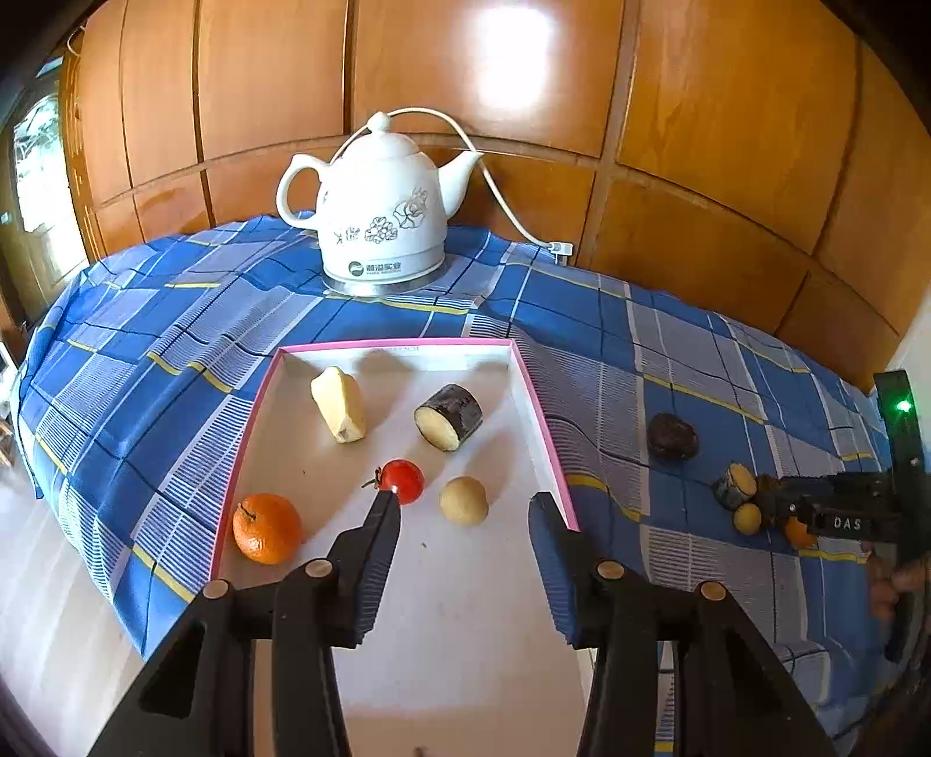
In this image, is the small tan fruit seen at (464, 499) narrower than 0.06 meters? yes
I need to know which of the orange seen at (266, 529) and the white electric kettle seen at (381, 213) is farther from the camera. white electric kettle
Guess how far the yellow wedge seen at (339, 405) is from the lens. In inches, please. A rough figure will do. 8
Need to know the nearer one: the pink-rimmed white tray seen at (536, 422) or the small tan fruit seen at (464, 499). small tan fruit
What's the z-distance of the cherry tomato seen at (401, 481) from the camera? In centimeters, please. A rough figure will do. 19
